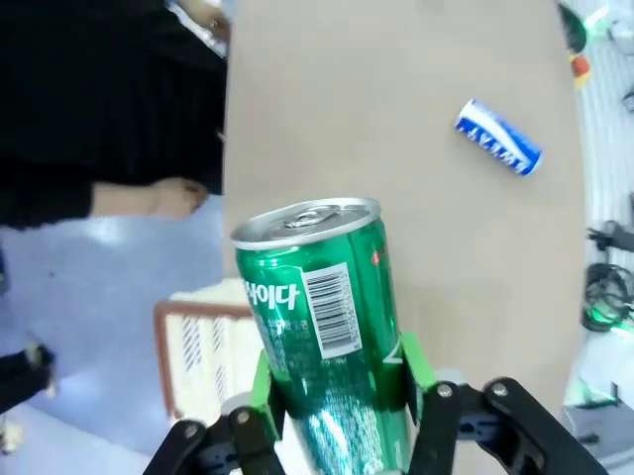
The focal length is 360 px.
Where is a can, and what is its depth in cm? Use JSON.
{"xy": [313, 257], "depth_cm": 9.8}
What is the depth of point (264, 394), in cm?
11.0
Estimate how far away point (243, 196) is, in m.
0.548
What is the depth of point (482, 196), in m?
0.495
